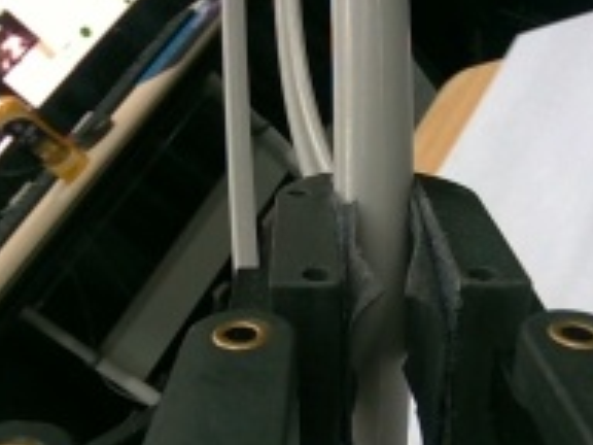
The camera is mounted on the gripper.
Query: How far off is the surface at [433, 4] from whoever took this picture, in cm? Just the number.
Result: 139.6
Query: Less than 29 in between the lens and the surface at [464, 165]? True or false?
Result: True.
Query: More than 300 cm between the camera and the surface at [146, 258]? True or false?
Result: False.
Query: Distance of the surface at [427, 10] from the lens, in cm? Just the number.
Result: 140.0
